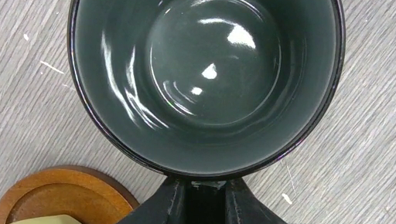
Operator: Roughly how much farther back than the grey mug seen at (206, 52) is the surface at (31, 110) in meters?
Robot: 0.088
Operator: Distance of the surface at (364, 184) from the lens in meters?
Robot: 0.199
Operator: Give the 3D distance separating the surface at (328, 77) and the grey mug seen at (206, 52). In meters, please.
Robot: 0.049
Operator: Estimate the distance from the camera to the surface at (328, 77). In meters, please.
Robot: 0.107
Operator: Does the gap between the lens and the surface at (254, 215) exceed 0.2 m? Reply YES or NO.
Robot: NO
